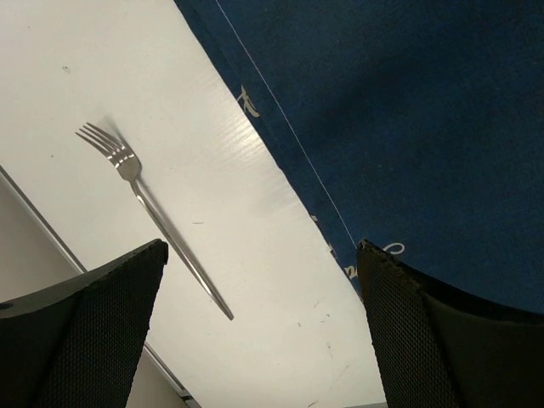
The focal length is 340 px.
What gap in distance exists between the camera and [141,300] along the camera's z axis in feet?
0.40

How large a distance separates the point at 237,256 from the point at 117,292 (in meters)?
0.20

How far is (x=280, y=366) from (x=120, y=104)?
11.67 inches

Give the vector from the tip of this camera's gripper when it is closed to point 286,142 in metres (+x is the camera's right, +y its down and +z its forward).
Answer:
(0.016, -0.063, 0.091)

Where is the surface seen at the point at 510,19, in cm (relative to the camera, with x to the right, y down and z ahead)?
(12.6, -9.9, 17.5)

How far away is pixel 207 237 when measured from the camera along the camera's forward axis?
1.002 ft

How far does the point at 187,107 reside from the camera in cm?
25.7

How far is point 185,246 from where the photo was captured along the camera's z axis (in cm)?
31.9

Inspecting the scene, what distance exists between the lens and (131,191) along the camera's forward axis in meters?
0.31

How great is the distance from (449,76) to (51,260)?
46.3 centimetres

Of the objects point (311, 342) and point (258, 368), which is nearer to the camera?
point (311, 342)

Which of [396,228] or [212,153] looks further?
[212,153]

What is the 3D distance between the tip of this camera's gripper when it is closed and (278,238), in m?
0.13

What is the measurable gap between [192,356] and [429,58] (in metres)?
0.38

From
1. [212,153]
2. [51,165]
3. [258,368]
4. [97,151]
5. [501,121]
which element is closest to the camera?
[501,121]

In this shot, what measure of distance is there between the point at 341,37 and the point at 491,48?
0.08 metres

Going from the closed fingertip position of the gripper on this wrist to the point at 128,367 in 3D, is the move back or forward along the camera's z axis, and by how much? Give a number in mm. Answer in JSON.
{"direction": "back", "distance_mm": 37}

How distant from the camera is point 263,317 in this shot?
0.33m

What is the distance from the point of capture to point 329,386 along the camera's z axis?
13.37 inches

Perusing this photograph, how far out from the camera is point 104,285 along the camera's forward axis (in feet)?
0.31

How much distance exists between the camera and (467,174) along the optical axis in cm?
21.2

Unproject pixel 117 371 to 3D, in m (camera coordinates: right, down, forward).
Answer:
(-0.049, 0.052, 0.104)

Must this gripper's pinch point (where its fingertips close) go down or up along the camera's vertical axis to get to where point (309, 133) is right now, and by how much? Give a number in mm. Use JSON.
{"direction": "up", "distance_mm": 68}

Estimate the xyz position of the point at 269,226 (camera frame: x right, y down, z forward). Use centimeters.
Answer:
(-0.2, 1.6, 27.9)

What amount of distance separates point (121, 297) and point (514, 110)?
0.22 meters

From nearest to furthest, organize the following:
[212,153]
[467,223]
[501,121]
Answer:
[501,121] → [467,223] → [212,153]

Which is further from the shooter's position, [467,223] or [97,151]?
[97,151]
